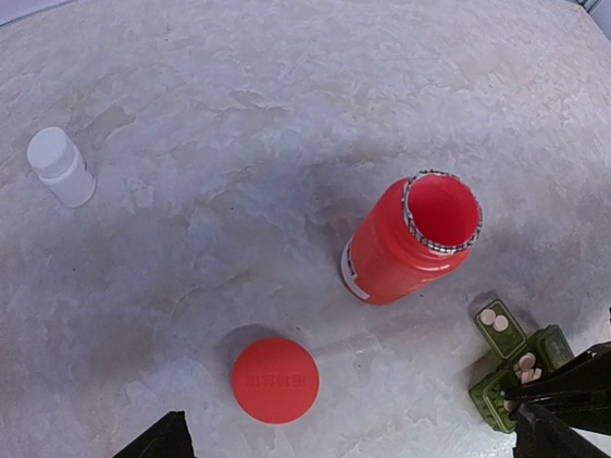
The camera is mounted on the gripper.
Copying the photo's arrangement of the small white bottle seen at <54, 157> and the red plastic bottle seen at <419, 233> onto a shelf, which side would the small white bottle seen at <54, 157> occupy, right or left? Left
Which half of the photo would you search to find the red plastic bottle seen at <419, 233>, right or left? Right
